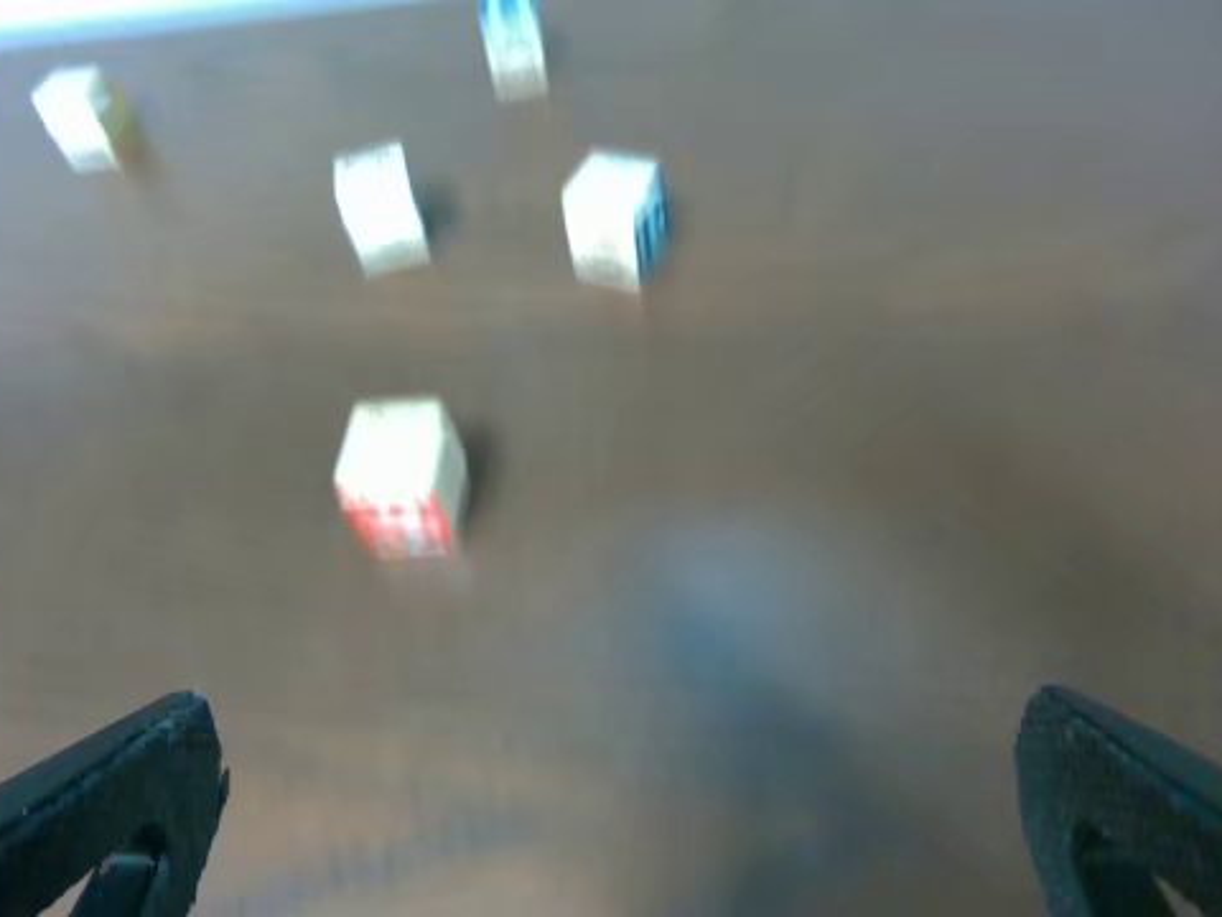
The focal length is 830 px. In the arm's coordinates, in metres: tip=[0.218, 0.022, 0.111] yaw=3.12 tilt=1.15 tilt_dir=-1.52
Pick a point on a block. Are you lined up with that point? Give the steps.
Block: pixel (400, 462)
Going straight down, the gripper lands: below the image
Offset right in the image ≈ -0.076 m
Offset up in the image ≈ 0.122 m
Image right, in the arm's axes = (cos(yaw), sin(yaw)) = (cos(3.12), sin(3.12)) = (-1.000, 0.022)
Image up, in the arm's axes = (-sin(yaw), cos(yaw)) = (-0.022, -1.000)
Move = offset right × image right + offset up × image up = -0.076 × (-1.000, 0.022) + 0.122 × (-0.022, -1.000) = (0.073, -0.124) m
Target = tip + move = (0.218, 0.022) + (0.073, -0.124) = (0.291, -0.102) m
Distance to move = √(0.073² + (-0.124)²) = 0.144 m
Lined up (within 0.02 m)? 0.144 ≥ 0.02, so no
